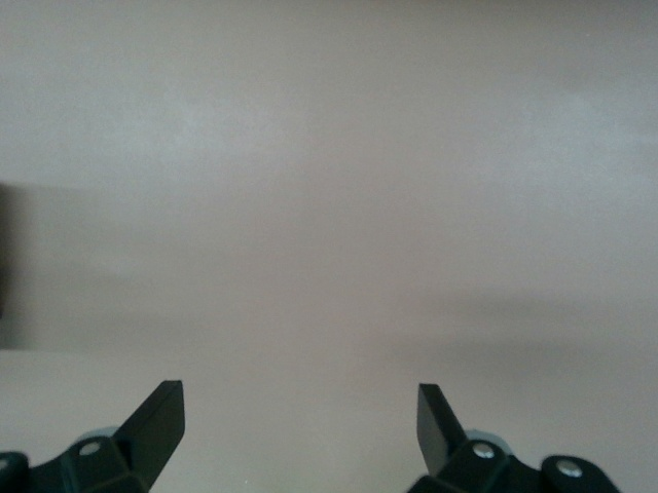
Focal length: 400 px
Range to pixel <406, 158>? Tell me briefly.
Measured from the camera, pixel <406, 158> is 55.8 cm away.

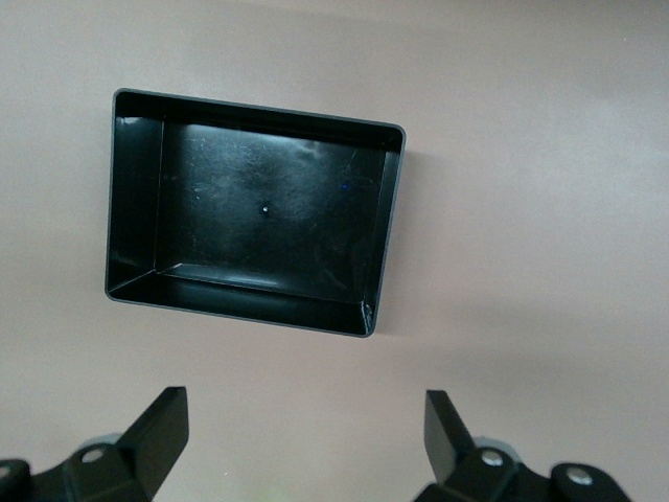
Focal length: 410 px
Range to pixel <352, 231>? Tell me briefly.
Measured from the camera, pixel <352, 231> is 56.0 cm away.

